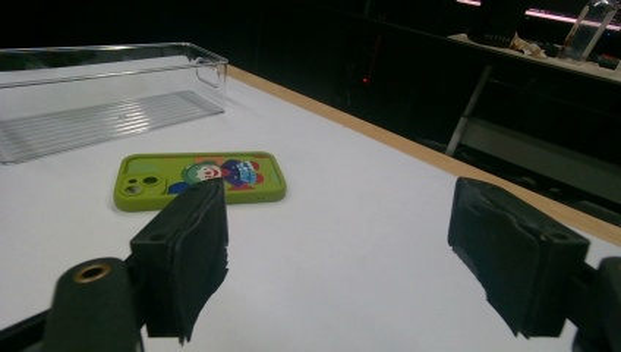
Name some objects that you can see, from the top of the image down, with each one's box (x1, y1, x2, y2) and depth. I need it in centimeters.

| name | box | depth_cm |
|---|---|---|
| clear bottle | [558, 0, 618, 63] | 98.2 |
| clear plastic bin | [0, 43, 227, 164] | 37.4 |
| green phone case | [114, 151, 286, 211] | 28.5 |

